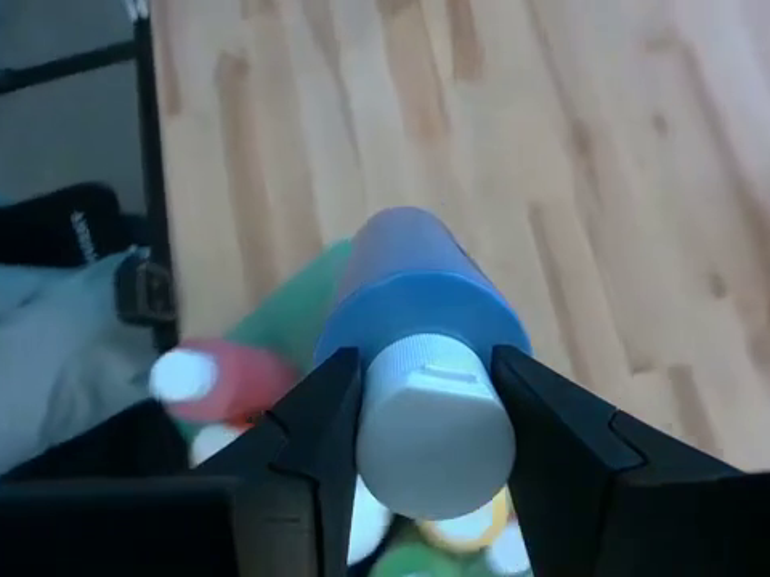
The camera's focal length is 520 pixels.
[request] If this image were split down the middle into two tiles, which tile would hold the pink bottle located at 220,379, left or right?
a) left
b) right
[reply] a) left
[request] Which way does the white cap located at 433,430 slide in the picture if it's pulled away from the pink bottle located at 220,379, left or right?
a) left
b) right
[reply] b) right
